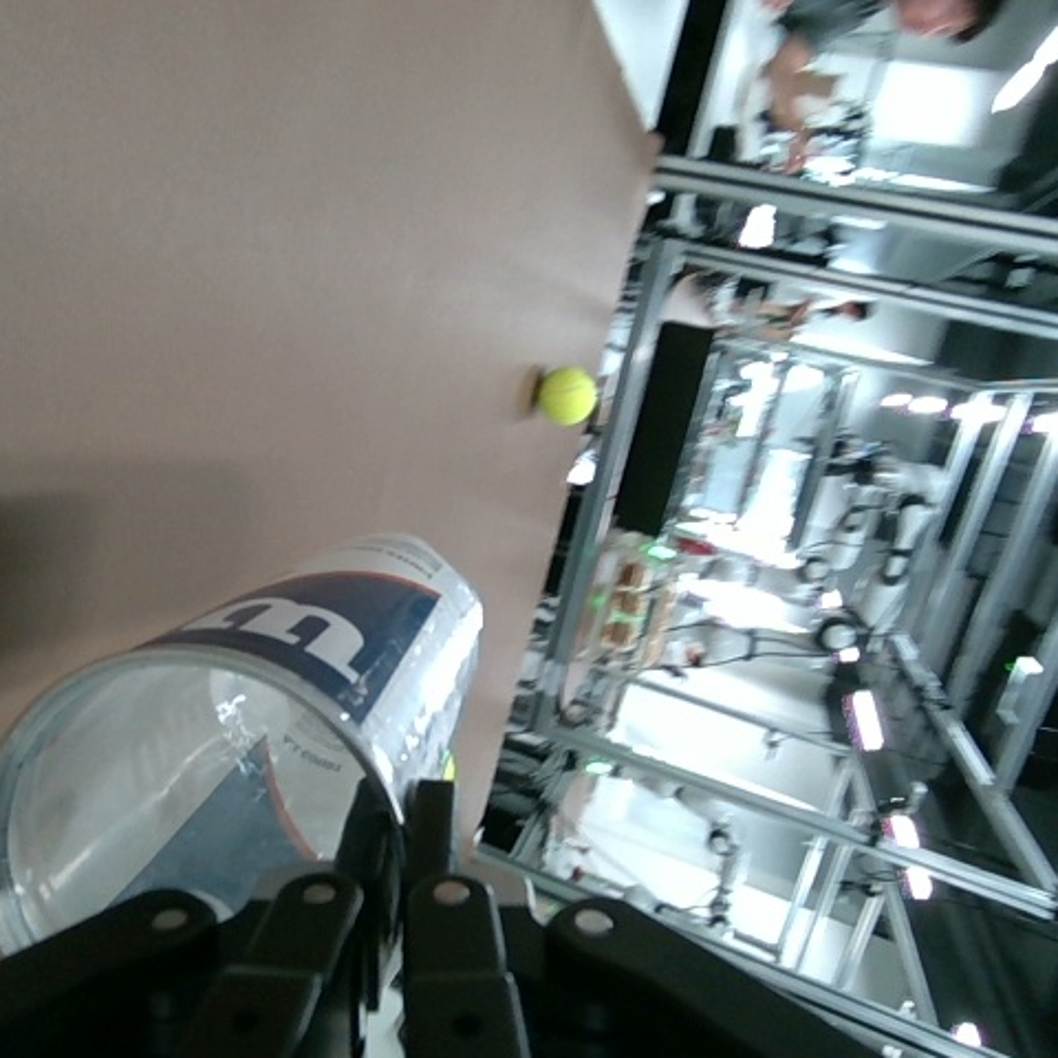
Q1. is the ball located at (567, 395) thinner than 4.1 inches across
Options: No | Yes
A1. Yes

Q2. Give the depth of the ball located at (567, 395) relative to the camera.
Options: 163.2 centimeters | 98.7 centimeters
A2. 98.7 centimeters

